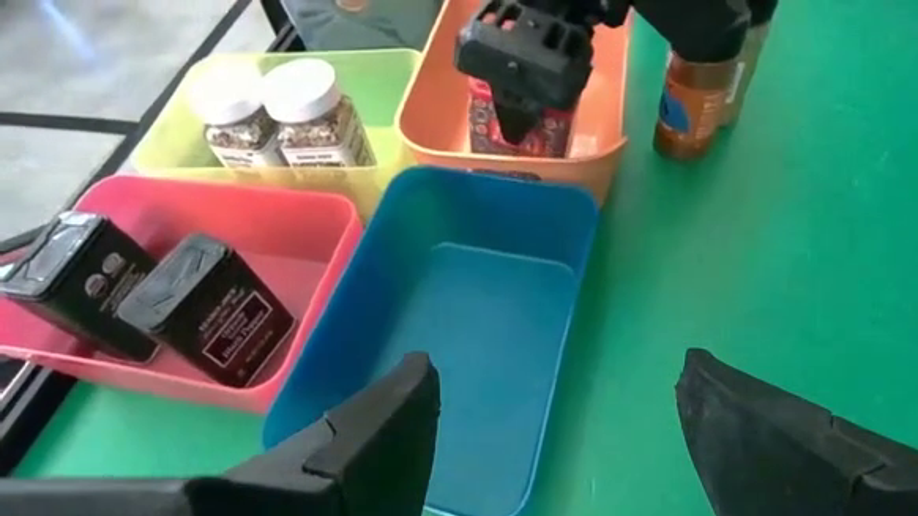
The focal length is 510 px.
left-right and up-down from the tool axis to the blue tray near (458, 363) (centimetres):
left: 4.3, then down: 9.8
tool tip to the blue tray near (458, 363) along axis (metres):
0.189
